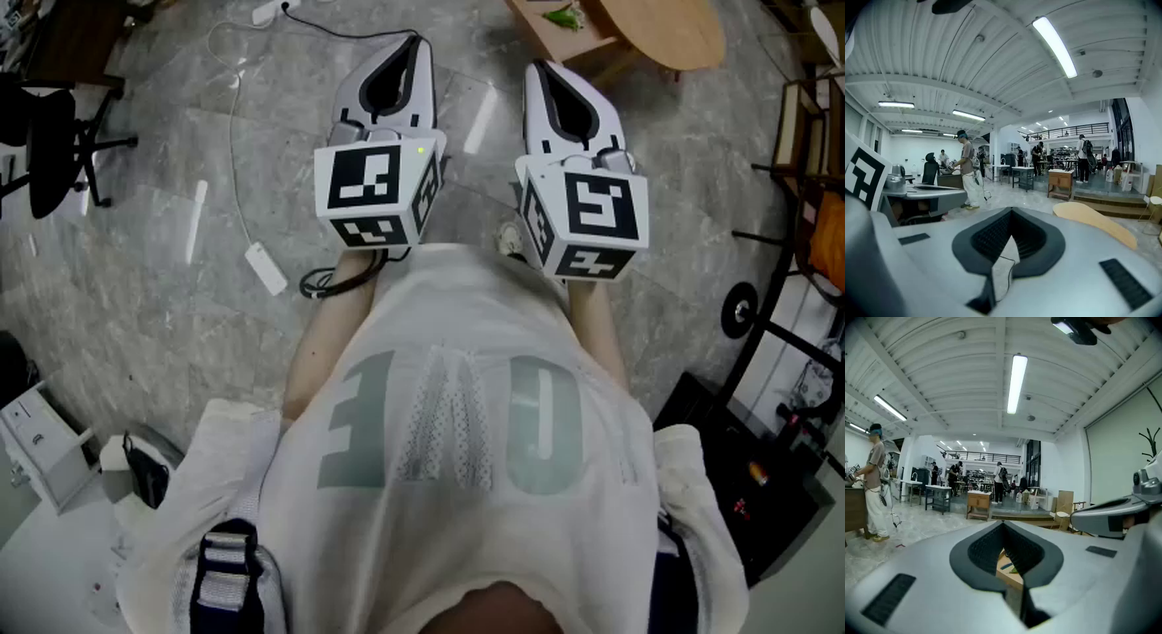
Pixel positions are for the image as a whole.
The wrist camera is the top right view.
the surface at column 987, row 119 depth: 407 cm.
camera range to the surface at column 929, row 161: 157 cm.
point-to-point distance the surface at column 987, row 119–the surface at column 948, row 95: 202 cm.
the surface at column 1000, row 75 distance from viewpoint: 167 cm.
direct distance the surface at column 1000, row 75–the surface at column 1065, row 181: 287 cm.
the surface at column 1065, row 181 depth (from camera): 195 cm.
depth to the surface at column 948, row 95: 224 cm.
